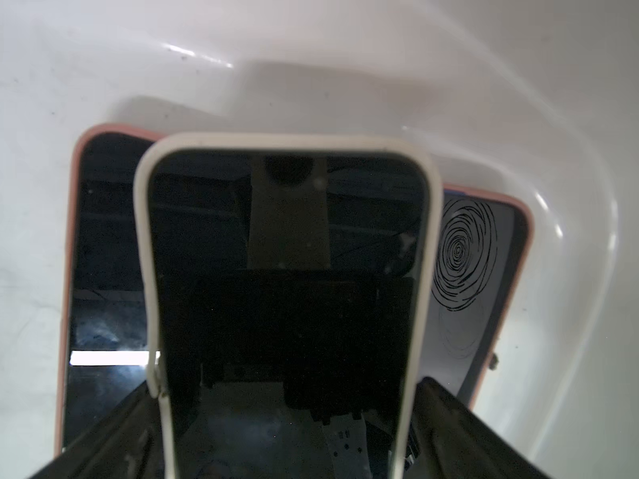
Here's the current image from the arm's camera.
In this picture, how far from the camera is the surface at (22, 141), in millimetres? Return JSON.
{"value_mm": 78}

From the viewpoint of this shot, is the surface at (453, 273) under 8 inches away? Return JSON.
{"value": true}

